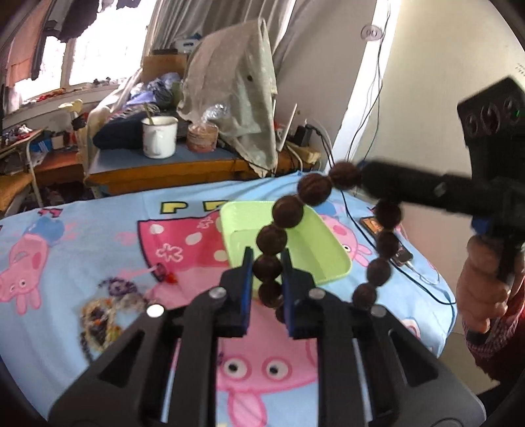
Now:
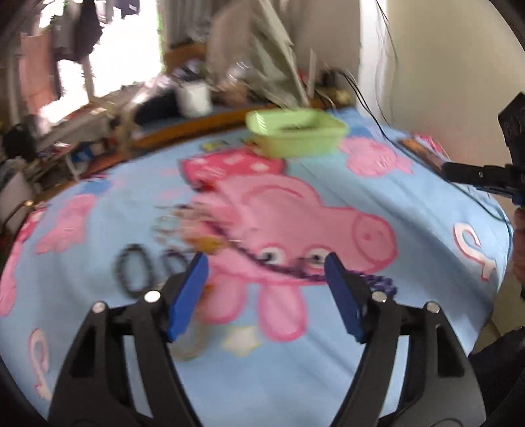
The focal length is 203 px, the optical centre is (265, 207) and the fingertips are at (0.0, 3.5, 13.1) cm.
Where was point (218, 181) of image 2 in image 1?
[175, 267]
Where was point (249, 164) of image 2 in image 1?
[210, 249]
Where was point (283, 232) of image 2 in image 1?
[244, 344]
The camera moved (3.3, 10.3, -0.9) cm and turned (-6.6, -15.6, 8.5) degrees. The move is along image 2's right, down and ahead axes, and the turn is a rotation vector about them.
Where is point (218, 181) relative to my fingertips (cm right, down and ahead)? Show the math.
Match in image 1: (175, 267)
Lens distortion: too large to triangulate
Depth ≈ 29.4 cm
Right of the camera ≈ -7.1 cm
Down from the camera ≈ -3.8 cm
From the fingertips = (right, down, depth) − fingertips = (-7.1, -3.8, 29.4) − (0.0, 3.5, 13.1) = (-7.1, -7.3, 16.3) cm
Between the fingers? no
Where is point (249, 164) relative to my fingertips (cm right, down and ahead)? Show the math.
Match in image 1: (210, 249)
Lens distortion: small
Without the rotation = (210, 249) rotated by (6.6, 15.6, -8.5) degrees = (272, 227)
Shift in y = 227 − 164 = 63 px
Pixels from centre = 227 − 207 = 20 px
Depth = (focal length × move down − pixels from centre × move ahead) / shift = (203 × 10.3 − 20 × (-0.9)) / 63 = (2090.9 − (-18)) / 63 = 2108.9 / 63 = 33.5 cm
Right of the camera = (x − centre x) × depth / focal length = (249 − 265) × 33.5 / 203 = -2.6 cm
Down from the camera = (y − centre y) × depth / focal length = (164 − 207) × 33.5 / 203 = -7.1 cm
From the fingertips = (right, down, depth) − fingertips = (-2.6, -7.1, 33.5) − (0.0, 3.5, 13.1) = (-2.6, -10.6, 20.4) cm
Between the fingers? no
